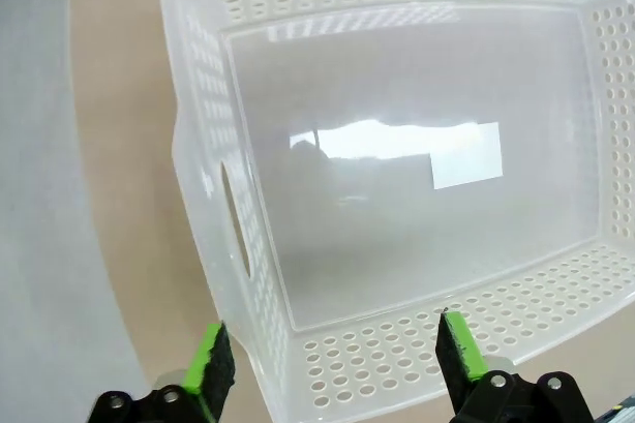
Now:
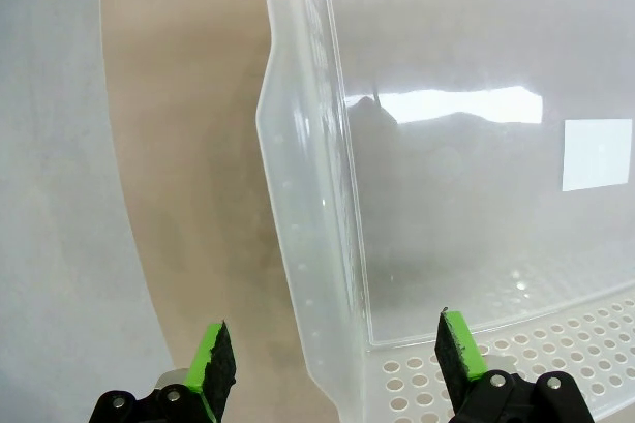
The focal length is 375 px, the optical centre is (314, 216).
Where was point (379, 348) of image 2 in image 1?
[300, 332]
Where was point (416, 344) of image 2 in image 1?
[330, 326]
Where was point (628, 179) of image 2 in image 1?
[502, 172]
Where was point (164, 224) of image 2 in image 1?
[125, 244]
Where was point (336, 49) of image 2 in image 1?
[237, 105]
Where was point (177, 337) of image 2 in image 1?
[141, 336]
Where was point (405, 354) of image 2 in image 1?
[322, 334]
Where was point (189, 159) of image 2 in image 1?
[140, 193]
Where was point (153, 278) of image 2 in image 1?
[119, 288]
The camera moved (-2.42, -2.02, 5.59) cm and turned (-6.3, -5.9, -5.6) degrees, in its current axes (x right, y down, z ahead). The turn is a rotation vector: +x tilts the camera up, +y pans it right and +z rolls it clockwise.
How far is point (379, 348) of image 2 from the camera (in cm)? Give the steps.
In image 1: (300, 332)
Lens distortion: too large to triangulate
Depth by eye ≈ 19.1 cm
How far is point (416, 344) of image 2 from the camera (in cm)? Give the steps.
In image 1: (330, 326)
Lens distortion: too large to triangulate
Depth by eye ≈ 18.9 cm
